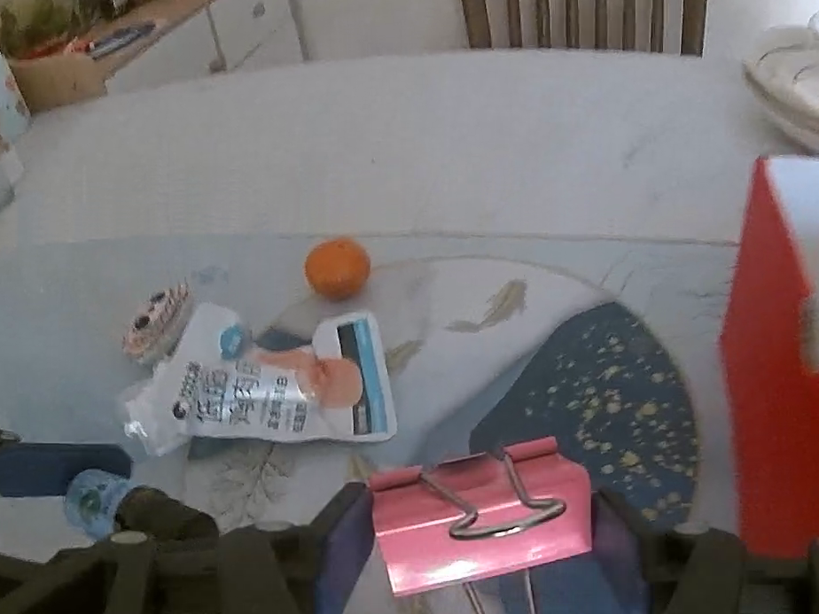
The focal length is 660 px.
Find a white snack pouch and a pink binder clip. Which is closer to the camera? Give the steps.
White snack pouch: at (225, 389), depth ≈ 29.2 cm
Pink binder clip: at (477, 516), depth ≈ 13.3 cm
Comparison: 13.3 < 29.2
Closer to the camera: pink binder clip
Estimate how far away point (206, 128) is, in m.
0.565
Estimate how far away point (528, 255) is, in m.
0.380
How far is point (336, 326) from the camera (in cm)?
33.0
